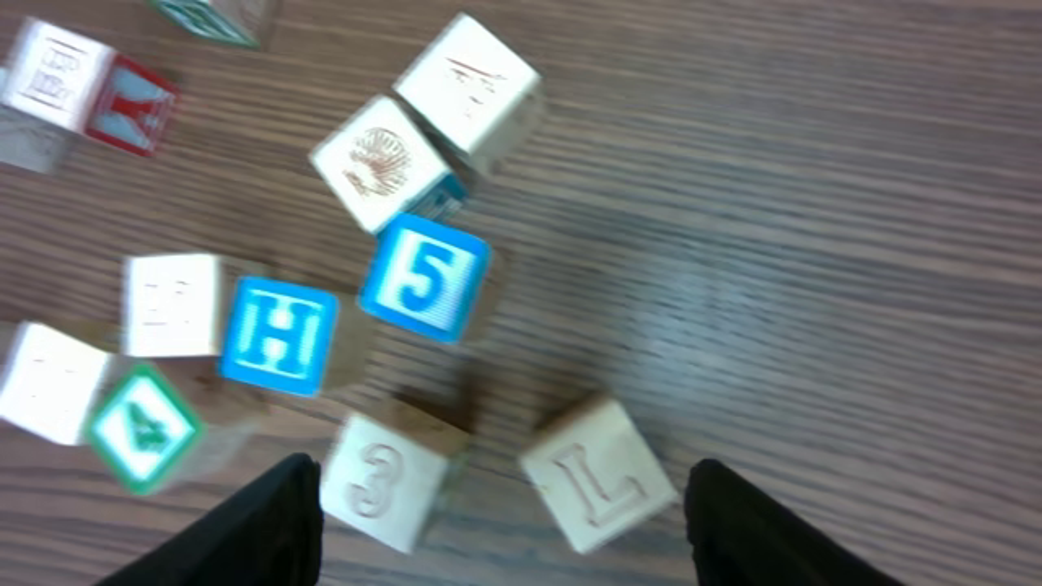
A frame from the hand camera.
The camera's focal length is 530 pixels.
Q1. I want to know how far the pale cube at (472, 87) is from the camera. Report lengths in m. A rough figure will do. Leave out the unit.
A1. 0.15

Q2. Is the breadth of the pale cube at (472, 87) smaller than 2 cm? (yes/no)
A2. no

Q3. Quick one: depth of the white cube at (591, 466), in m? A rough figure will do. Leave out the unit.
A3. 0.14

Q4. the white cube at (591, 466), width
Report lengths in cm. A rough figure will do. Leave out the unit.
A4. 3

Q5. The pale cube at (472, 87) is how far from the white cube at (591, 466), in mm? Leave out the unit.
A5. 109

